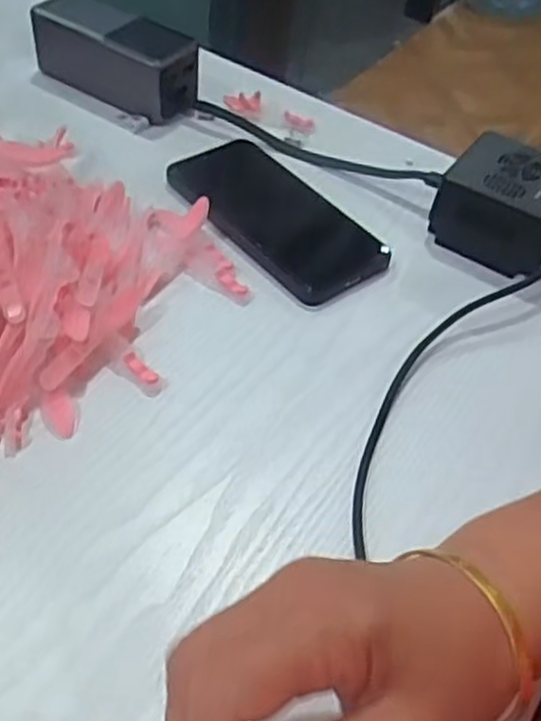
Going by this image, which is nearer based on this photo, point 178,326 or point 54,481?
point 54,481

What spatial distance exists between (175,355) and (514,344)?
8.14 inches

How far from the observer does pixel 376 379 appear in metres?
0.418

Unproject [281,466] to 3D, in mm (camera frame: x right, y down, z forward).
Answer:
(6, 55, 374)

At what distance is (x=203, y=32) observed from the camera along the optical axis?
2316 millimetres

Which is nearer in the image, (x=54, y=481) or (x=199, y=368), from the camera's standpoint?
(x=54, y=481)

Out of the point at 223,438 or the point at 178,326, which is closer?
the point at 223,438

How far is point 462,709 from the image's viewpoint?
0.207 metres

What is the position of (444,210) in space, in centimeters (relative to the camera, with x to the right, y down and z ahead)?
(11.4, -9.7, 49.4)

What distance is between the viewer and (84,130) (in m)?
0.565

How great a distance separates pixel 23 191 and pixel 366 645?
0.356 m

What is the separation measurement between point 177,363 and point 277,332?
2.56 inches

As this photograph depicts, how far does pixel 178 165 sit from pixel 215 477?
0.837 ft

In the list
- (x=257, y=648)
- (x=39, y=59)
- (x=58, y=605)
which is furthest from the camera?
(x=39, y=59)

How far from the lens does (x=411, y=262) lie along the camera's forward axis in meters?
0.493

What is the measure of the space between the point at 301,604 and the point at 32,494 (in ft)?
0.608

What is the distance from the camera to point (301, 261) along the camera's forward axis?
470 mm

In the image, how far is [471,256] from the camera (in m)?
0.500

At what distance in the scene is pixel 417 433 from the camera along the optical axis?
0.398 meters

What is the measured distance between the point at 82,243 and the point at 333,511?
0.721ft

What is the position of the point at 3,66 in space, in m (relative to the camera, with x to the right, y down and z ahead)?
(-0.217, -0.237, 0.612)

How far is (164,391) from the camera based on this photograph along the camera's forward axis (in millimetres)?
397

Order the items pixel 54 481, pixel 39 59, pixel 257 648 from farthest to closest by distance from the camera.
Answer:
pixel 39 59 > pixel 54 481 > pixel 257 648
